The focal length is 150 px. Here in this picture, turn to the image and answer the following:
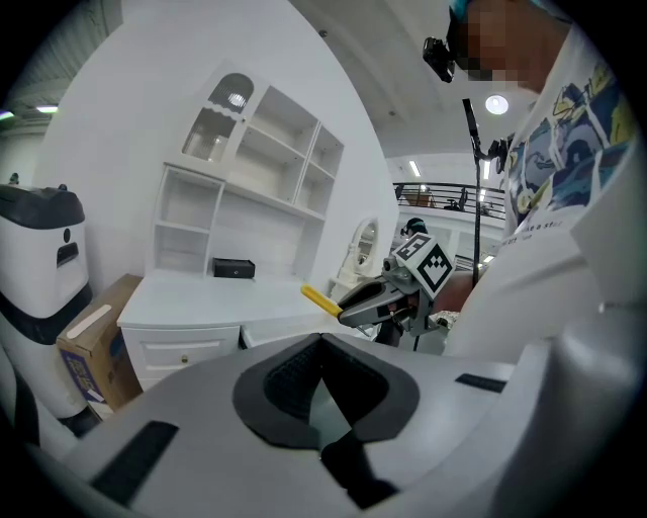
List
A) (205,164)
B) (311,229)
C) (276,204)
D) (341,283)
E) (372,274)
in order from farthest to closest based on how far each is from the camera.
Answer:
(372,274) > (341,283) > (311,229) > (276,204) > (205,164)

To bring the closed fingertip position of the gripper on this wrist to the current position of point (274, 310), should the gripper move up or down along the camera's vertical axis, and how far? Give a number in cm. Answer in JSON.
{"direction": "down", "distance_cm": 16.3}

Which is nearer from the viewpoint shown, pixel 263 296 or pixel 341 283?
pixel 263 296

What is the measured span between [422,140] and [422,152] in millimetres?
359

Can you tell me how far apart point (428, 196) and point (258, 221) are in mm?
4892

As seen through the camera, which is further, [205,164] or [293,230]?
[293,230]

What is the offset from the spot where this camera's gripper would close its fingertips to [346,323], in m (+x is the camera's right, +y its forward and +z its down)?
(0.028, 0.108, 0.042)

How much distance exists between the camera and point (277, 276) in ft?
3.645

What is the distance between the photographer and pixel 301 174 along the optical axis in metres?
0.856

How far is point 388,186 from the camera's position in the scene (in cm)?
209.8

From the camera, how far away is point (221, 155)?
0.543m

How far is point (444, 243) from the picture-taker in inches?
135.28

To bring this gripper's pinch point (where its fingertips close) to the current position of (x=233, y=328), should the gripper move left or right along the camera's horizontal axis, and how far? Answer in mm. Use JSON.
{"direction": "left", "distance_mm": 309}

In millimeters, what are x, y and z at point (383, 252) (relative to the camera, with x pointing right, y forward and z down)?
(998, 2384, -119)

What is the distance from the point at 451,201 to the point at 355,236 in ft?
12.831

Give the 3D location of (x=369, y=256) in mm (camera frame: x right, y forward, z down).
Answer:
(662, 2092, -46)

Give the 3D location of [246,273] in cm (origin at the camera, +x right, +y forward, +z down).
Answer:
(-46.2, 86.6, 8.5)

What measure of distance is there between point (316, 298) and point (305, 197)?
1.123 metres

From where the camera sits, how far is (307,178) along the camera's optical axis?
1.143 m

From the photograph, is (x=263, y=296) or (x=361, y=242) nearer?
(x=263, y=296)

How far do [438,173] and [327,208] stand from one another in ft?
16.317

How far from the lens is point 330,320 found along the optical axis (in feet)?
2.916

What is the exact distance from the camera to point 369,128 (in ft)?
4.903

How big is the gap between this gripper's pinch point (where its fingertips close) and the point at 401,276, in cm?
15.3

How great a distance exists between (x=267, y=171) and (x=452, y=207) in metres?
4.810

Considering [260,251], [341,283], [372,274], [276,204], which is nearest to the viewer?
[276,204]

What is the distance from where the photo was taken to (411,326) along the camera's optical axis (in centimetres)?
21.8
